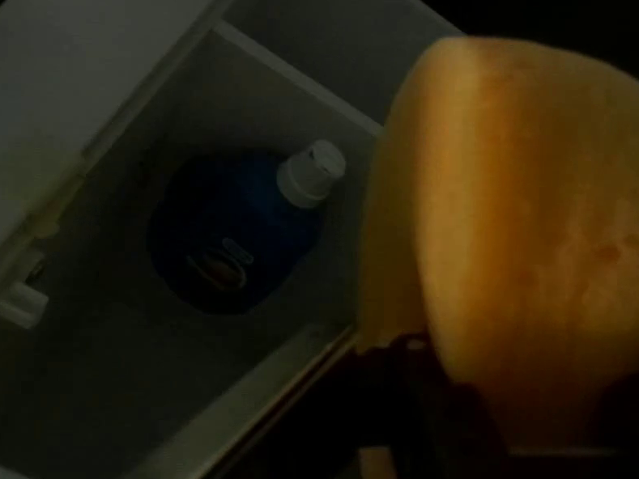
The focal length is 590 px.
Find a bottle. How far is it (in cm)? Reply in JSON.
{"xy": [236, 218], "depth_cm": 27.3}
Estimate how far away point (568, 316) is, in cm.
9.7
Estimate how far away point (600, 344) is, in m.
0.097
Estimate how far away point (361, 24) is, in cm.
31.8
